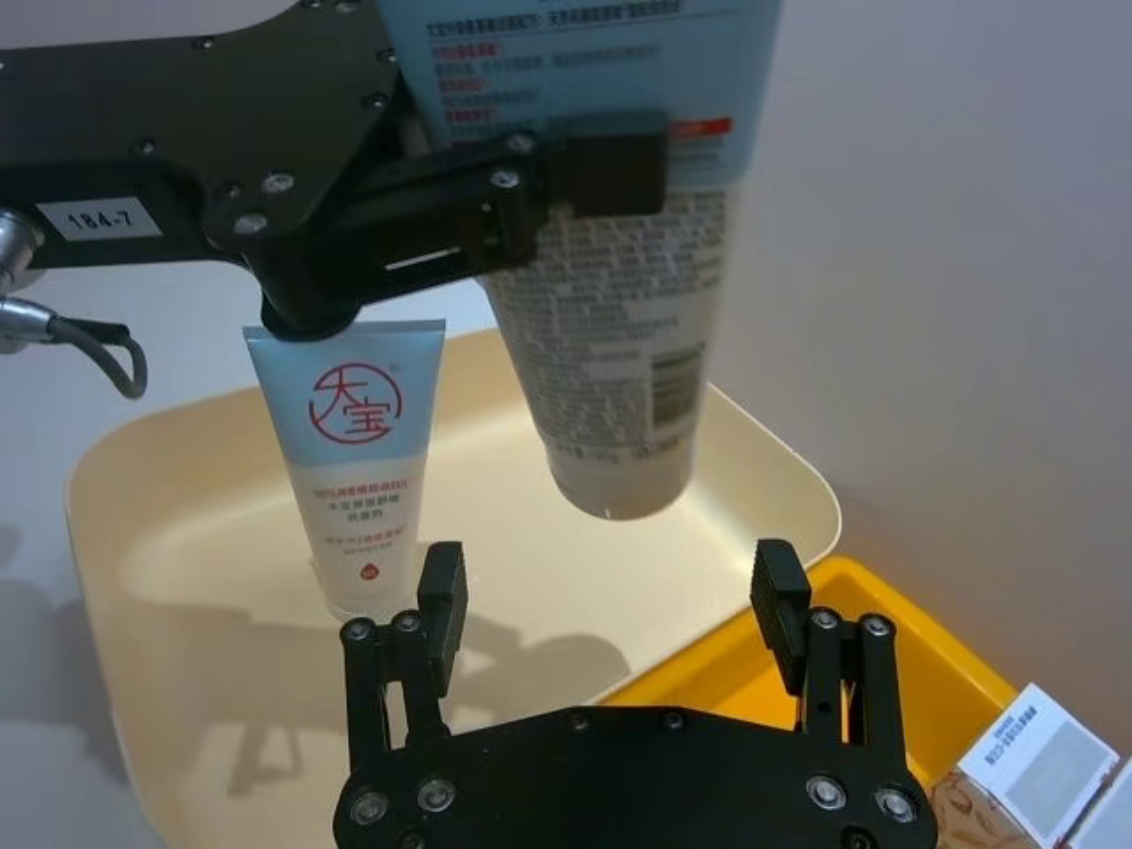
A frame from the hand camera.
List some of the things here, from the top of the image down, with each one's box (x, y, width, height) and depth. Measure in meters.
1. cream plastic tray: [69, 333, 771, 516]; 0.356 m
2. yellow plastic bin: [605, 557, 412, 230]; 0.323 m
3. white brown box: [930, 685, 188, 164]; 0.248 m

